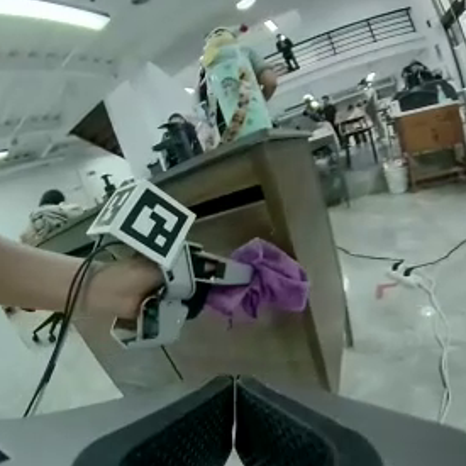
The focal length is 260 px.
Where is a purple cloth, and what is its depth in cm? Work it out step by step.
Pixel: (278, 283)
Edges: (247, 317), (282, 253)
Span in pixels = √((282 - 247)² + (317 - 253)²) = 73 px
Real span ≈ 10.1 cm
Depth = focal length × real span / span in pixels = 260 × 10.1 / 73 = 36.0 cm
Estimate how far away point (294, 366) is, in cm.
44.9
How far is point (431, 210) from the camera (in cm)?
166.6
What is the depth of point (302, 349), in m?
0.42
